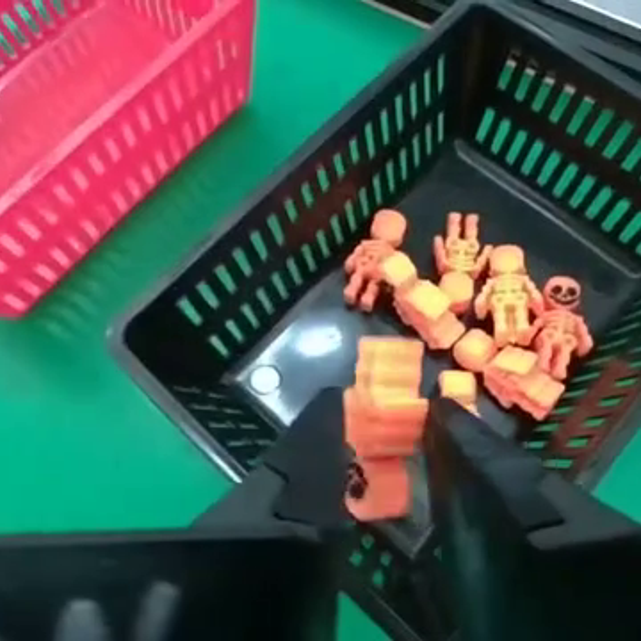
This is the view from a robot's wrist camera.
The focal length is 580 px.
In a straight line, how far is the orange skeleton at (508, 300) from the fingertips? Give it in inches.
3.4
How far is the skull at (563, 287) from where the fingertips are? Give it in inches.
4.0
